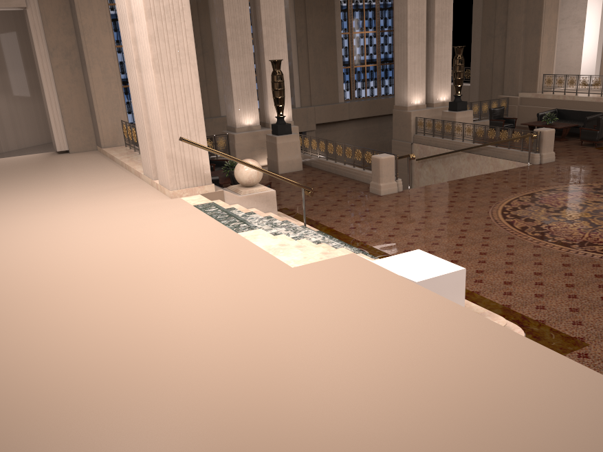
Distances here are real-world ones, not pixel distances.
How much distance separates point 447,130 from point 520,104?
4.79 m

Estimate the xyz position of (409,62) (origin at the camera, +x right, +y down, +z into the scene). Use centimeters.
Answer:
(332, -500, 1908)

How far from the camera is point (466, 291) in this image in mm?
7901

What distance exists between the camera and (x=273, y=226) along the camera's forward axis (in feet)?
29.2

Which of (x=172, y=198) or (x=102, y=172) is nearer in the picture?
(x=172, y=198)

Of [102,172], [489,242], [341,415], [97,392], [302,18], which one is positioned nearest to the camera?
[341,415]

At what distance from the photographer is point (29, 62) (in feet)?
68.8

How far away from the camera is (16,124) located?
21.2 metres

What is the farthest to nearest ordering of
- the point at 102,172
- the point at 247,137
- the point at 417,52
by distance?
the point at 417,52
the point at 247,137
the point at 102,172

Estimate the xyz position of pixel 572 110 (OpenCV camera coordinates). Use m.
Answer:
(8.49, -3.59, 19.18)

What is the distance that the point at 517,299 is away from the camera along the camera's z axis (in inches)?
298

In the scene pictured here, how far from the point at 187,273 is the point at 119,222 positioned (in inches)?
103

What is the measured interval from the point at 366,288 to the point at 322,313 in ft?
2.19

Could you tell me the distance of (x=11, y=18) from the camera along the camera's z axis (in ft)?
67.2

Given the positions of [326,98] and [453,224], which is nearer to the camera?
[453,224]

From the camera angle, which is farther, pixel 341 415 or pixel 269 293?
pixel 269 293

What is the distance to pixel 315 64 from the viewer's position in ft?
82.1

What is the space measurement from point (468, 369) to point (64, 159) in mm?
12356

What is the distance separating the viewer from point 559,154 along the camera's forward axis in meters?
16.2

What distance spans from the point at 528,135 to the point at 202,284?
11.3 metres

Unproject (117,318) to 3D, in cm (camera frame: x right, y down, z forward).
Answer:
(-166, 84, 546)

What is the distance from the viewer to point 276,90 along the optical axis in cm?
1576

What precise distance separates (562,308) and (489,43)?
57.1 ft
